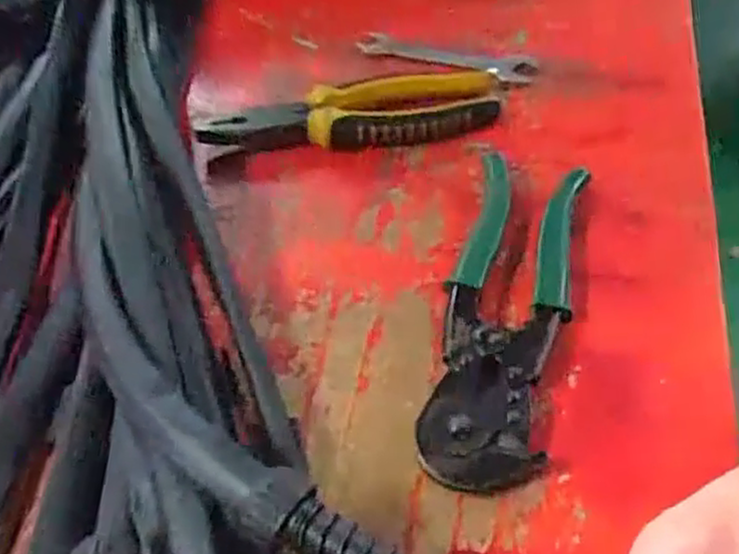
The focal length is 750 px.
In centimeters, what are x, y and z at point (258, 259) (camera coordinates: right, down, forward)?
(-6.4, -1.0, 44.0)

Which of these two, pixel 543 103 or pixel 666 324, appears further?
pixel 543 103

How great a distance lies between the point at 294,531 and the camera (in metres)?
0.292

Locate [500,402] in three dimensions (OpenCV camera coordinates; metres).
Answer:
(0.063, 0.061, 0.357)

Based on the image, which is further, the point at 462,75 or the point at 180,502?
the point at 462,75

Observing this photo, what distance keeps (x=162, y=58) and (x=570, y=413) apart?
15.04 inches

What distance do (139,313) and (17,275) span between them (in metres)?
0.094

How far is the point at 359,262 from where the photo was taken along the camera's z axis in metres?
0.441

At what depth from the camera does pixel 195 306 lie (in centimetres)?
40.3

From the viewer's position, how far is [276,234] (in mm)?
456

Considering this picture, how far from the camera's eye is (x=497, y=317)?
409mm

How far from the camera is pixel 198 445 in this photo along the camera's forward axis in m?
0.322

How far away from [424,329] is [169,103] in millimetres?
239

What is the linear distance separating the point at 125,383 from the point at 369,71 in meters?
0.337

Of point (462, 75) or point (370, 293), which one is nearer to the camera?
point (370, 293)

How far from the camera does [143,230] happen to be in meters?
0.424

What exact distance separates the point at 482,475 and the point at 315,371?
4.08 inches

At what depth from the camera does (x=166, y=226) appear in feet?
1.405

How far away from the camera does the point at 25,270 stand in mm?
429

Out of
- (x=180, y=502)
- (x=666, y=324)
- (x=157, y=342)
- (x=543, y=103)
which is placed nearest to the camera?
(x=180, y=502)

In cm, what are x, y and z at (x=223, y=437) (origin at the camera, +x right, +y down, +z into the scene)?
(-6.2, 6.9, 32.7)

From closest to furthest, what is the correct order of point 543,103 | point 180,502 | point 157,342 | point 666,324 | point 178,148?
1. point 180,502
2. point 157,342
3. point 666,324
4. point 178,148
5. point 543,103

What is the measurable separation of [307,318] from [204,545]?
0.145 metres
